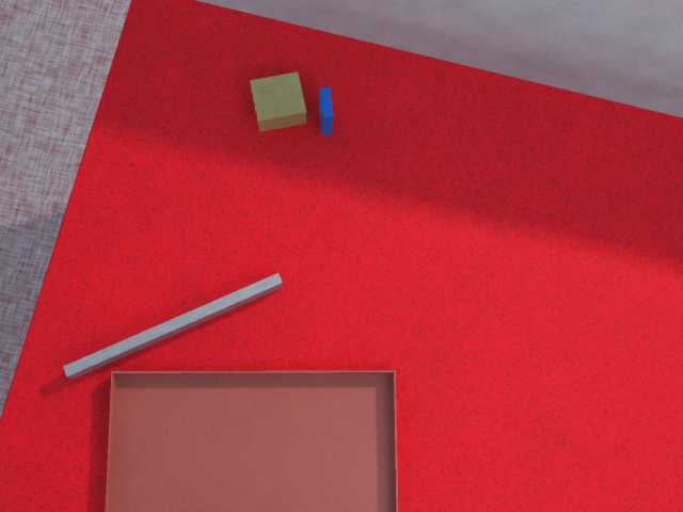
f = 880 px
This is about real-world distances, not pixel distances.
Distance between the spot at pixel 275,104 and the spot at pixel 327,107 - 52 mm
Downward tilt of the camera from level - 78 degrees
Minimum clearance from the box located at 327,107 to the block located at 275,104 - 14 mm
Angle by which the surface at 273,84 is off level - 0 degrees
